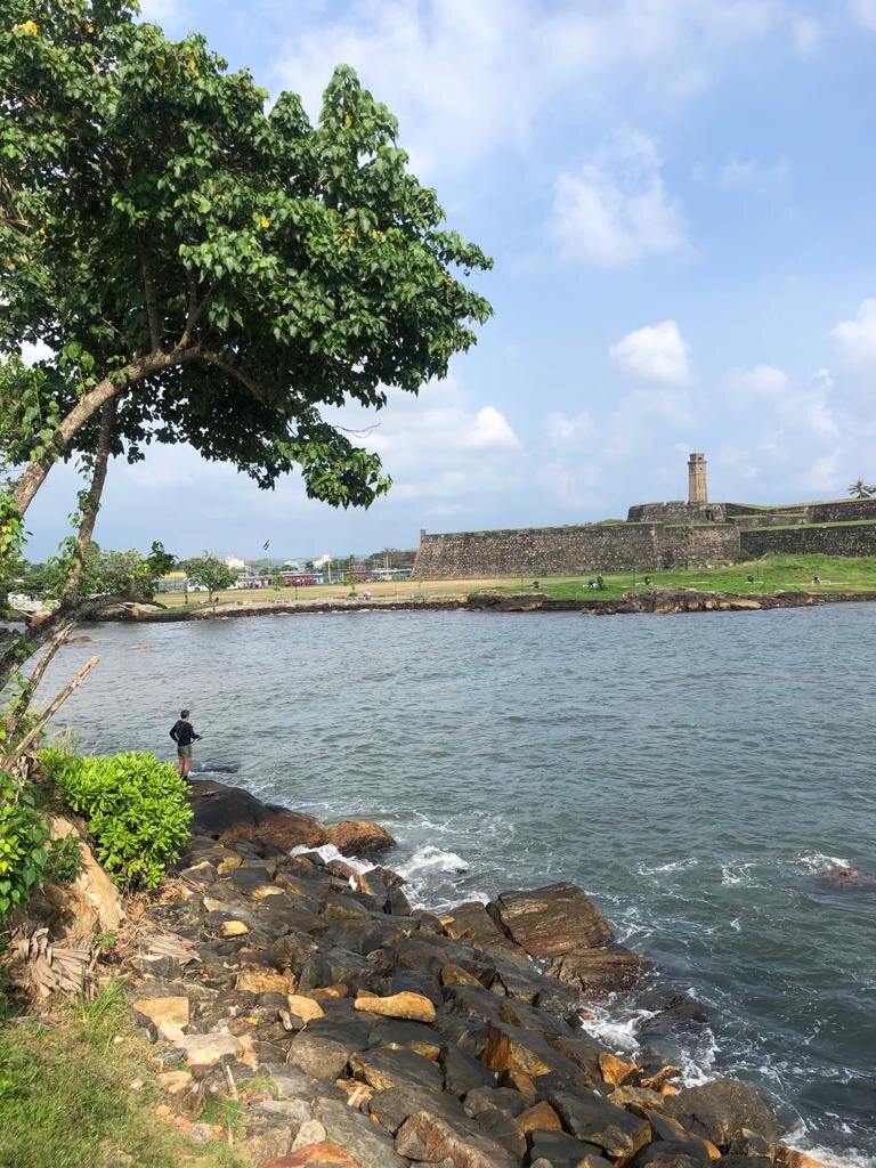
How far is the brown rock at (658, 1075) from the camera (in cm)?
735.5
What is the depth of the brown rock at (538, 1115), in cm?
578.5
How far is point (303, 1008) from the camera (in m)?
6.590
